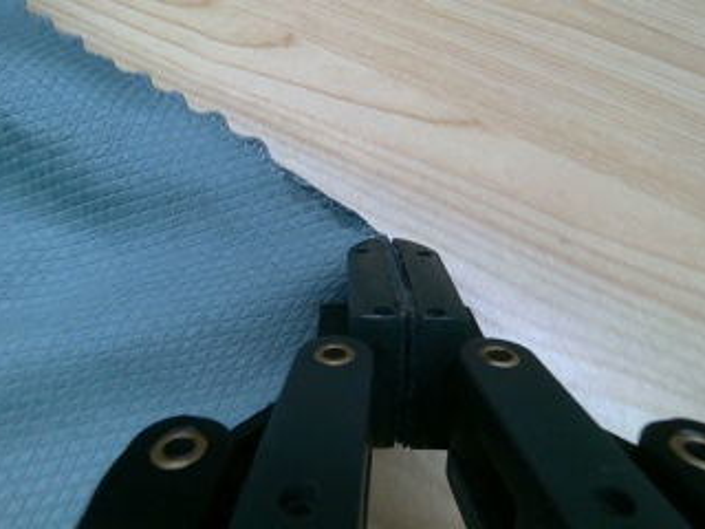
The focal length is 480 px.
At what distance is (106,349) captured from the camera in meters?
0.09

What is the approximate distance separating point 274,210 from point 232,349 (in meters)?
0.03

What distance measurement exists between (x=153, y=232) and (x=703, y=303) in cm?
13.6

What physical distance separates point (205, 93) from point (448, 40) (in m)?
0.08

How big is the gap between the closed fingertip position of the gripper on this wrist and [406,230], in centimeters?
2.3

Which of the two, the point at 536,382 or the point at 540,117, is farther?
the point at 540,117

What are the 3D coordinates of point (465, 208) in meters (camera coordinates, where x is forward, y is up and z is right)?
(0.130, 0.015, 0.031)

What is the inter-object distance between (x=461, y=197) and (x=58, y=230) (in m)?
0.10

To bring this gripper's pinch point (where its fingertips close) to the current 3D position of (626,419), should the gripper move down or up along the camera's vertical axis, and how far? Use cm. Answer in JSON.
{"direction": "down", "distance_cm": 2.7}

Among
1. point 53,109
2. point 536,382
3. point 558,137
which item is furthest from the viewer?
point 558,137

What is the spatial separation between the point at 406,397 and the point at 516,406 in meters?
0.02

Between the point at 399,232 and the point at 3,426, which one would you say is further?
the point at 399,232

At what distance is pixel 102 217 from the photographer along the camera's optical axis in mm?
107

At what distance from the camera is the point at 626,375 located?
0.11 metres

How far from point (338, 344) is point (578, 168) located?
100 mm

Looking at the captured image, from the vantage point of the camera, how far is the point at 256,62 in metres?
0.15

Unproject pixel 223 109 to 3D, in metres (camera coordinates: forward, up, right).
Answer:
(0.141, 0.046, -0.038)

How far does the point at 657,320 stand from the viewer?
11.9cm

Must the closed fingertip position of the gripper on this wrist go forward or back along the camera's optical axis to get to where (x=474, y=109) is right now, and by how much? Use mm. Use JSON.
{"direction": "forward", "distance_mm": 32}

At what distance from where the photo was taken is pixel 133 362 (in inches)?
3.63

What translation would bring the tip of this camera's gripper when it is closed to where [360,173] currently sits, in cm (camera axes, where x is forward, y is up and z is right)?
(2.1, 3.4, -0.6)

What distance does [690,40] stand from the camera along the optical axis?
0.16 metres

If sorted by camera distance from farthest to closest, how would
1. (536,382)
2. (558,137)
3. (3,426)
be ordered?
(558,137) > (3,426) > (536,382)

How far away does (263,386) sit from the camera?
0.09 m

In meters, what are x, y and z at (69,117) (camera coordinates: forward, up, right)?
(0.114, 0.035, -0.068)

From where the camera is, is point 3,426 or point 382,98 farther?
point 382,98

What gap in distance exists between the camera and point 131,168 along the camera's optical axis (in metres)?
0.11
